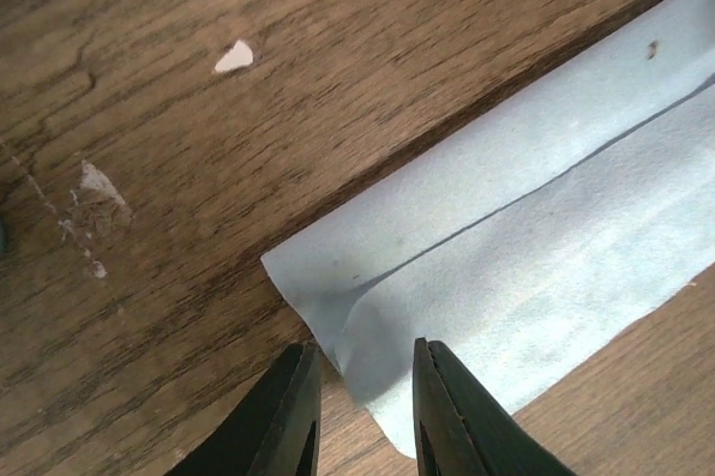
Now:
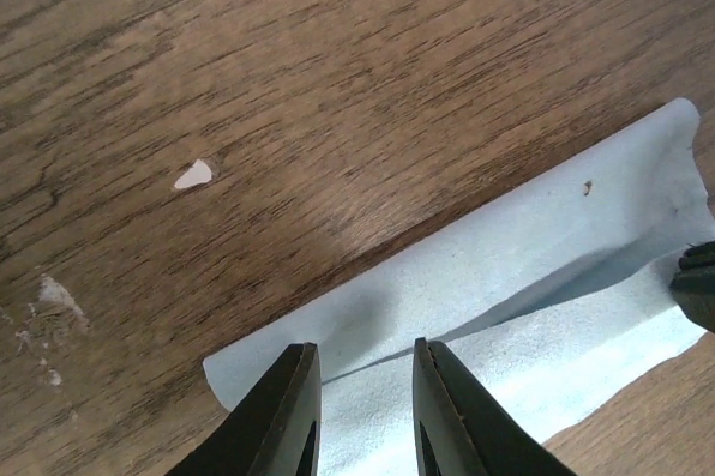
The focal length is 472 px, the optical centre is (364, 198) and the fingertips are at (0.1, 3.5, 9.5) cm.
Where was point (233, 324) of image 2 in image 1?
[278, 218]
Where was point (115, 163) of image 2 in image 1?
[154, 43]
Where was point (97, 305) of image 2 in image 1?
[139, 194]
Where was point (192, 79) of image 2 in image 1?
out of view
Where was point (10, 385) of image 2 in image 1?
[55, 276]
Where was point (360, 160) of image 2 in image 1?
[408, 43]
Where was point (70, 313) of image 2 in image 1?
[112, 202]
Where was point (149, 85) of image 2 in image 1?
out of view
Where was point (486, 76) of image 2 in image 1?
out of view
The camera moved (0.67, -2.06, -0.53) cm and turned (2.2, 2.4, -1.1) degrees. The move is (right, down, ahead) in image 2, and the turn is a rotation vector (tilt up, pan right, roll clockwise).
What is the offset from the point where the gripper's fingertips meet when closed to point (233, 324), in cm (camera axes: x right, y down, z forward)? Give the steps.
Same point in image 1: (278, 218)
Lens distortion: small
Corrected for the turn = (278, 218) rotated by (-2.2, -2.4, 1.1) degrees = (257, 235)
Disparity in y = 235 - 324 = -89 px
Pixels from centre = 235 - 198 = 37 px
Depth = (focal length × move down - pixels from centre × move ahead) / disparity = (472 × (-2.06) - 37 × (-0.53)) / (-89) = (-972.32 - (-19.61)) / (-89) = -952.71 / (-89) = 10.7 cm
Right of the camera = (x - centre x) × depth / focal length = (233 - 364) × 10.7 / 472 = -3.0 cm
Down from the camera = (y - centre y) × depth / focal length = (324 - 198) × 10.7 / 472 = 2.9 cm
Offset = (right, down, depth) - fingertips = (-3.0, 2.9, 10.7) - (0.1, 3.5, 9.5) = (-3.1, -0.6, 1.2) cm
Is that point where the fingertips would close? maybe
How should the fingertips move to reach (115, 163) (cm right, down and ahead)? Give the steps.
Same point in image 1: (154, 43)
Lens distortion: small
Corrected for the turn = (154, 43) rotated by (-2.2, -2.4, 1.1) degrees = (135, 56)
Disparity in y = 56 - 163 = -107 px
Pixels from centre = 56 - 198 = -142 px
Depth = (focal length × move down - pixels from centre × move ahead) / disparity = (472 × (-2.06) - (-142) × (-0.53)) / (-107) = (-972.32 - 75.26) / (-107) = -1047.58 / (-107) = 9.8 cm
Right of the camera = (x - centre x) × depth / focal length = (115 - 364) × 9.8 / 472 = -5.2 cm
Down from the camera = (y - centre y) × depth / focal length = (163 - 198) × 9.8 / 472 = -0.7 cm
Offset = (right, down, depth) - fingertips = (-5.2, -0.7, 9.8) - (0.1, 3.5, 9.5) = (-5.3, -4.2, 0.3) cm
Is that point where the fingertips would close? no
